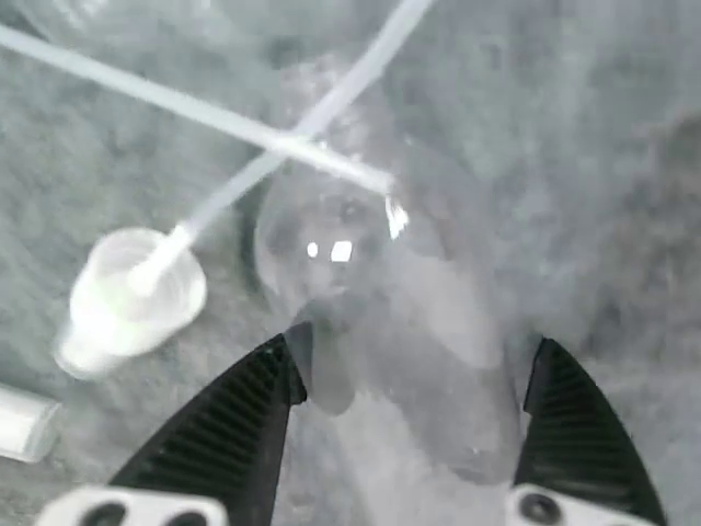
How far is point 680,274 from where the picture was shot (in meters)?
0.120

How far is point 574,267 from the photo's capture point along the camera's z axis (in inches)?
4.76

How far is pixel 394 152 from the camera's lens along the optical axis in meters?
0.111

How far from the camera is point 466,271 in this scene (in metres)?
0.118

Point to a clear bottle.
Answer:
(367,279)

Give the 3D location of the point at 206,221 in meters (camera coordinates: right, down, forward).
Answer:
(-0.038, -0.010, 0.120)

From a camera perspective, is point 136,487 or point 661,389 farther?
point 661,389

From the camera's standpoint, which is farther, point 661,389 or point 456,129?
point 661,389

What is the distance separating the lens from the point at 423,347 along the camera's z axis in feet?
0.394

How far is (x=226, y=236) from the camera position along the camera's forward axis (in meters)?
0.122

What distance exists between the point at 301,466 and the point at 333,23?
122 mm

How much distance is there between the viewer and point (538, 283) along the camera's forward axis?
0.403 feet

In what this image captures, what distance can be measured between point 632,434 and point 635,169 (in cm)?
7.7

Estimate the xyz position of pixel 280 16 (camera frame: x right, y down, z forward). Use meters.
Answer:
(-0.016, -0.050, 0.101)

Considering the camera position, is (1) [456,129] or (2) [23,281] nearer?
(1) [456,129]

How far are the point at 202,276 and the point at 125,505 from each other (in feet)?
0.205

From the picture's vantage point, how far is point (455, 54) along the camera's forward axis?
0.103 meters
